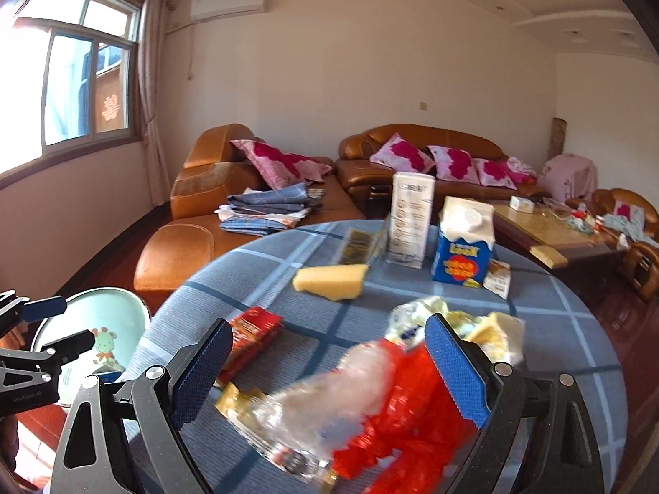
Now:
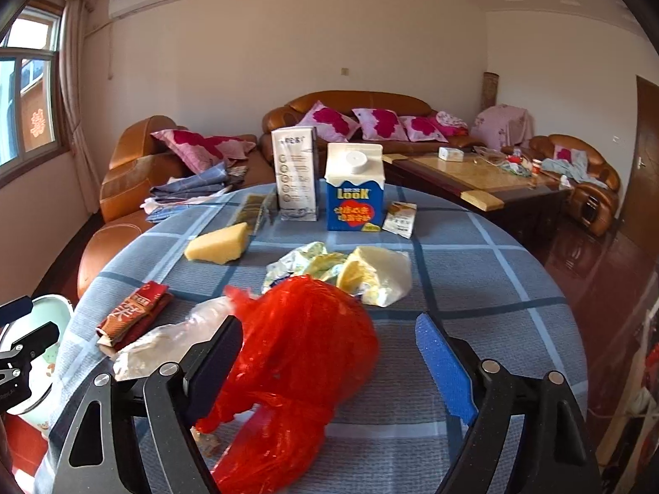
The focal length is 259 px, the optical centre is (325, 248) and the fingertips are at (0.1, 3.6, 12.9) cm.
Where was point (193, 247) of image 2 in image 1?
[304, 278]
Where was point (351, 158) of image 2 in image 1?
[469, 217]
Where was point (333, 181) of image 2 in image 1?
[449, 236]
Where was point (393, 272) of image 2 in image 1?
[517, 338]
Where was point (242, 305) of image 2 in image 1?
[397, 359]
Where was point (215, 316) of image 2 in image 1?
[377, 371]
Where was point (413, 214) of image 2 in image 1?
[508, 275]
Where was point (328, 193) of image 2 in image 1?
[441, 246]
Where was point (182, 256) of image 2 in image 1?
[288, 284]
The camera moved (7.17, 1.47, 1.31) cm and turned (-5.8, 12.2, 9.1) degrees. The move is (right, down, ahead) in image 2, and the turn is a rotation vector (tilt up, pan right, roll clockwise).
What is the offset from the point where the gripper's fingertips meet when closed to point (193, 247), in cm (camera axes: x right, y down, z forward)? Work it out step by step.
Match in image 1: (304, 278)
Lens distortion: too large to triangulate
Estimated depth ≈ 27.4 cm
Right of the camera ≈ -15.4 cm
Down from the camera ≈ -0.1 cm
From the fingertips = (right, down, depth) - fingertips = (-15.4, -0.1, 27.4) - (0.1, 3.6, 12.9) = (-15.5, -3.7, 14.5) cm
Between the fingers? no
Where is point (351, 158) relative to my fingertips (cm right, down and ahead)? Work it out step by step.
Match in image 1: (469, 217)
Lens distortion: too large to triangulate
Estimated depth ≈ 28.9 cm
Right of the camera ≈ 3.0 cm
Down from the camera ≈ -10.4 cm
From the fingertips = (right, down, depth) - fingertips = (3.0, -10.4, 28.9) - (0.1, 3.6, 12.9) = (2.9, -14.0, 16.0) cm
Between the fingers? no
